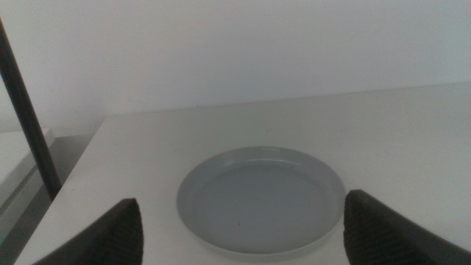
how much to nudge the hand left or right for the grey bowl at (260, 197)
2.5 cm right
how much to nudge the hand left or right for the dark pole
25.1 cm left
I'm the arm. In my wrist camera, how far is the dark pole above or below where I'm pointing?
0.3 cm up
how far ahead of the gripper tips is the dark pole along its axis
27.1 cm
